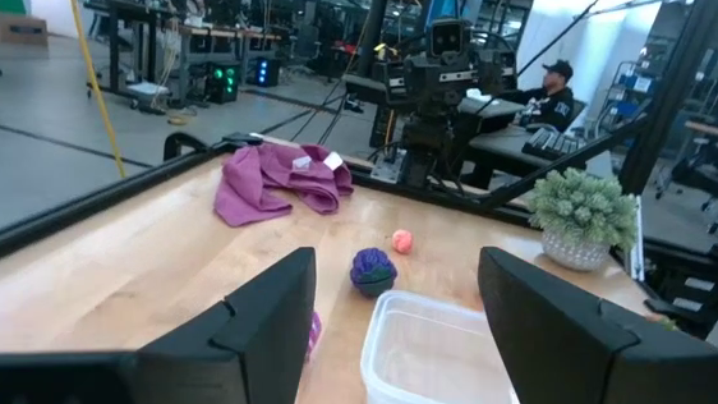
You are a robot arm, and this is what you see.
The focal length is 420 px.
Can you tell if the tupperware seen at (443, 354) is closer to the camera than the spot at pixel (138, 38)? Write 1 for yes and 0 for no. 1
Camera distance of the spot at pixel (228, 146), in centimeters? 76.4 cm
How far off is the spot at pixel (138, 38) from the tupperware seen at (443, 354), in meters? 4.101 m
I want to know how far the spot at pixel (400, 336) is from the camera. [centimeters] 37.4 cm
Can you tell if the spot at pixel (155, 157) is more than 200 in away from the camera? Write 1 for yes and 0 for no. 0
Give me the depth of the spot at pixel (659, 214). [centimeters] 326.5 cm
